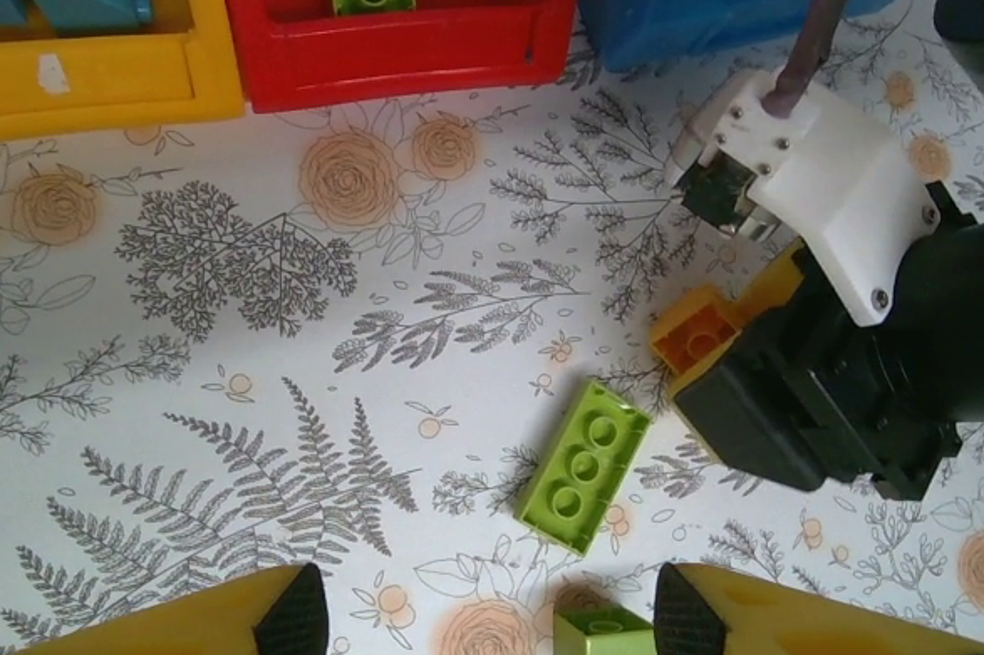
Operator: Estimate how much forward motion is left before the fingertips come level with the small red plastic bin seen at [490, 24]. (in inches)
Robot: approx. 7.7 inches
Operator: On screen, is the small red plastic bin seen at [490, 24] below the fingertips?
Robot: no
